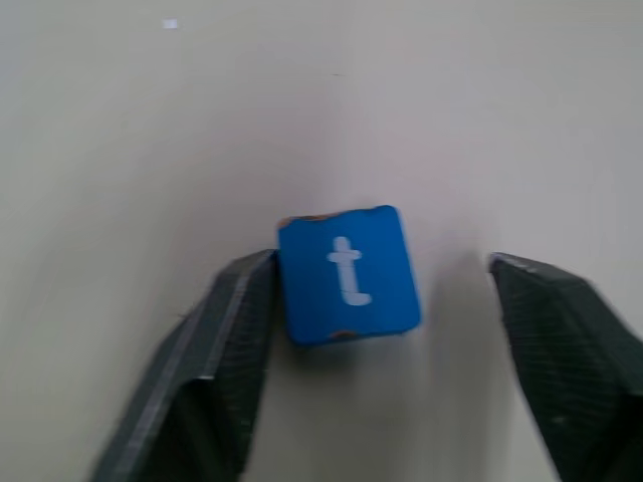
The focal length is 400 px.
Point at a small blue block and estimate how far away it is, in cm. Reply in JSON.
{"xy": [347, 276], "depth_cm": 9.3}
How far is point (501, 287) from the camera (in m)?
0.088
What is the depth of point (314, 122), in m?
0.123
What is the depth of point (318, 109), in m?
0.125
